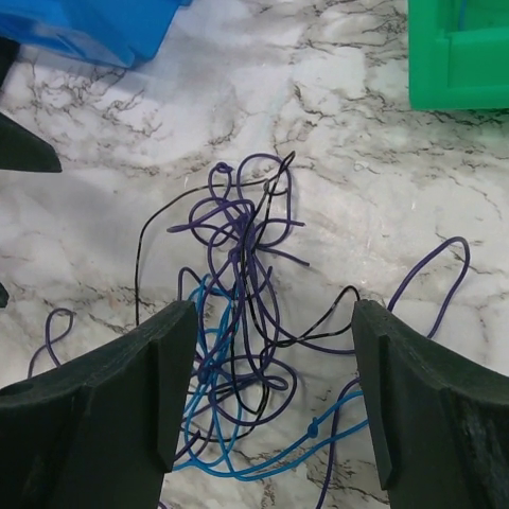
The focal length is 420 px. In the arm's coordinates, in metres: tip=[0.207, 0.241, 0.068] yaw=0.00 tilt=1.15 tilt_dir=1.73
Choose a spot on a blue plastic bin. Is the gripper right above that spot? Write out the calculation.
Blue plastic bin: at (112, 32)
Spot straight below the gripper: (319, 324)
Offset right in the image ≈ -0.101 m
Offset up in the image ≈ 0.163 m
Image right, in the arm's axes = (cos(yaw), sin(yaw)) = (cos(0.00), sin(0.00)) = (1.000, 0.000)
Image up, in the arm's axes = (-sin(yaw), cos(yaw)) = (0.000, 1.000)
Move = offset right × image right + offset up × image up = -0.101 × (1.000, 0.000) + 0.163 × (0.000, 1.000) = (-0.101, 0.163) m
Goal = tip + move = (0.207, 0.241) + (-0.101, 0.163) = (0.106, 0.404) m
Distance to move = √((-0.101)² + 0.163²) = 0.192 m
Lined up (within 0.02 m)? 0.192 ≥ 0.02, so no
